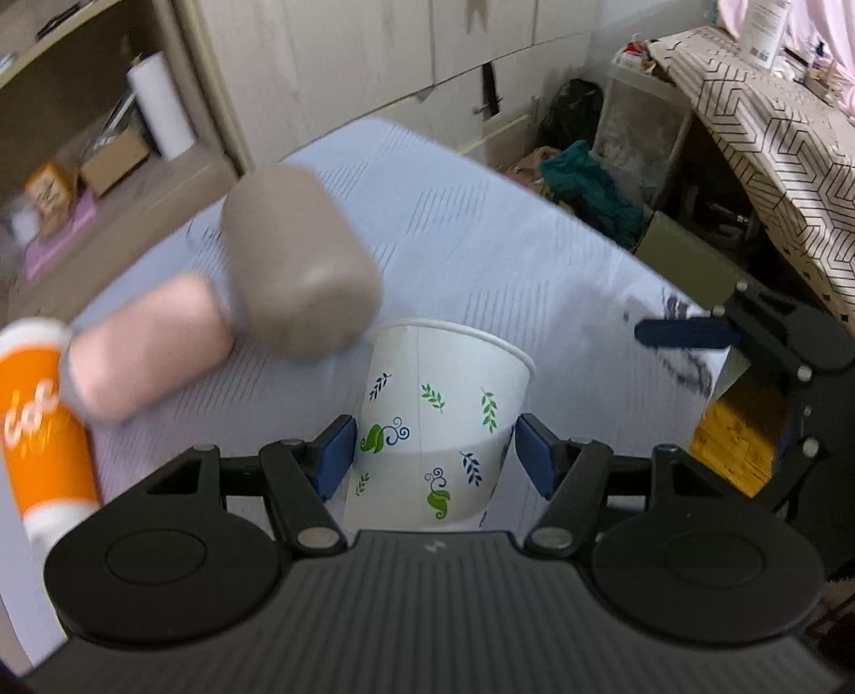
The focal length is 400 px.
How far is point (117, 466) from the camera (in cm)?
18.8
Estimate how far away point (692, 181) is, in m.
0.790
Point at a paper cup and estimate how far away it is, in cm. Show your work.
Pixel: (447, 386)
Endpoints: (359, 418), (508, 447)
Apparent size = sqrt((508 - 359)**2 + (447 - 418)**2) = 152 px
Physical size ~ 5.3 cm
Depth = focal length * physical size / apparent size = 400 * 5.3 / 152 = 13.9 cm
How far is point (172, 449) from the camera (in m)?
0.197
